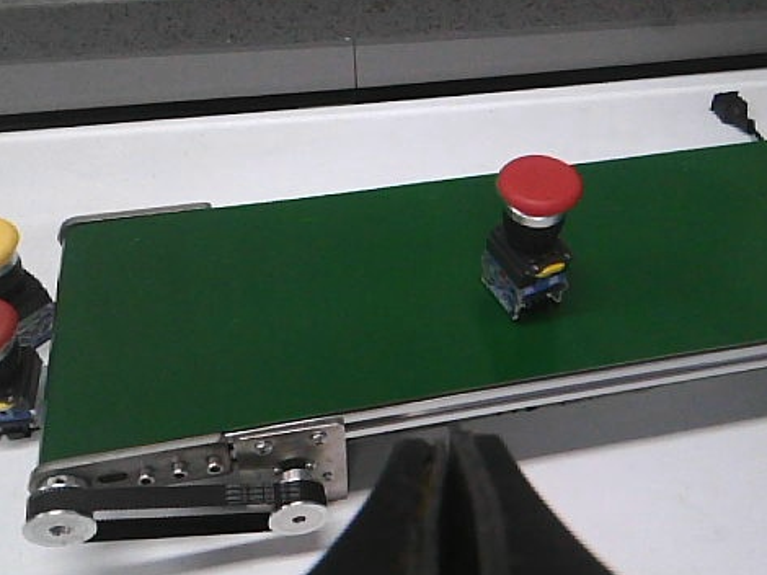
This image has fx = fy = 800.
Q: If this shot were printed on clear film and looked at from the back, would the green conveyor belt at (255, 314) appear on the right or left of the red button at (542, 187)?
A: right
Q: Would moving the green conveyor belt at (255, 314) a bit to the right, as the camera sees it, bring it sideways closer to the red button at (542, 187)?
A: yes
